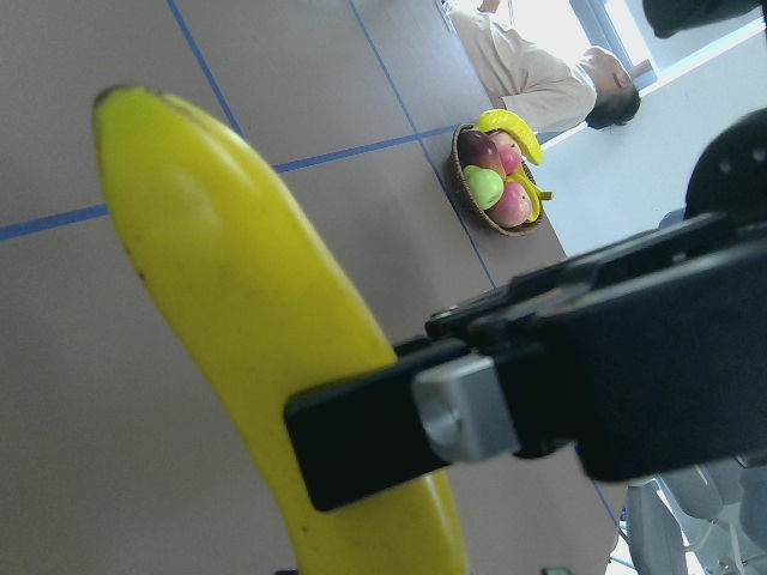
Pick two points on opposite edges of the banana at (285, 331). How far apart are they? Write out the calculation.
Physical span: about 3.4 cm
Edge pixels: (207, 375), (357, 293)
Apparent span = sqrt((357 - 207)^2 + (375 - 293)^2) = 171 px
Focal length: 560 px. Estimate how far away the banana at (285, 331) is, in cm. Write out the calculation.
Distance = focal length * physical span / apparent span = 560 * 3.4 / 171 = 11.1 cm
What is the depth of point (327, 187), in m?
0.734
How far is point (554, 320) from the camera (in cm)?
7.9
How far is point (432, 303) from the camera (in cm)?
82.4
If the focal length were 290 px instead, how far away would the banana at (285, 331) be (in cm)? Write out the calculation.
Distance = focal length * physical span / apparent span = 290 * 3.4 / 171 = 5.8 cm
